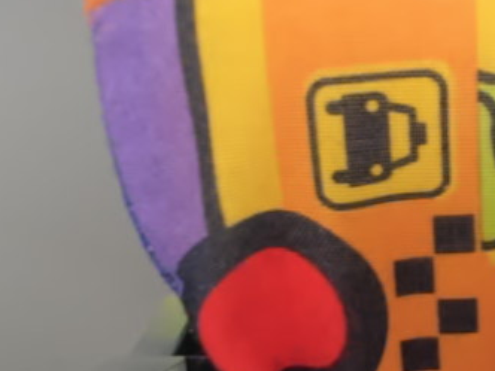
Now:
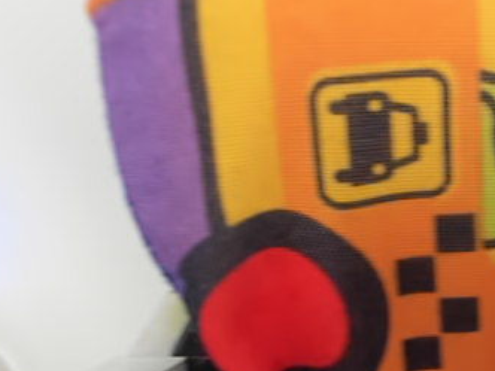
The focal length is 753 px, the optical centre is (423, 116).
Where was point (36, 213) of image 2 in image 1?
out of view
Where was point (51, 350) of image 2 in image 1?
out of view
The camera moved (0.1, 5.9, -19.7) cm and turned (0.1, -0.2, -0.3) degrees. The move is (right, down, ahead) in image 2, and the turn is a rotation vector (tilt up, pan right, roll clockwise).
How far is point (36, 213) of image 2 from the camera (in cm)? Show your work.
In image 1: out of view, so can't triangulate
Depth by eye ≈ 45.3 cm
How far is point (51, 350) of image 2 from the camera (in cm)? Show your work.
In image 1: out of view, so can't triangulate
Depth by eye ≈ 48.1 cm
